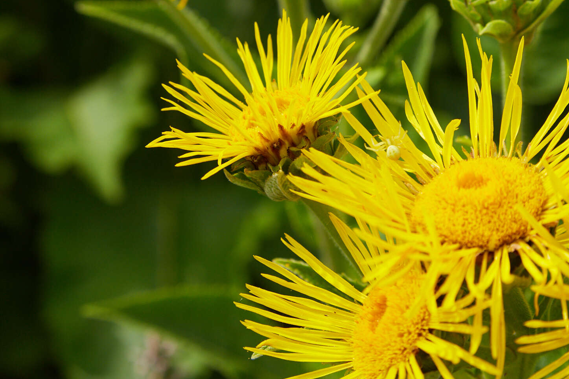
Let me know the depth of the green plant stalk at (182, 18). No need to be exact.
Answer:
30 centimeters.
How far from the camera would you say the spot at (293, 120) is? No need to be exact.
Answer:
23 centimeters.
Judging by depth only, is the green leaf at (184, 319) nearer to the viewer than the yellow disc floret at (482, 201)?
Answer:
No.
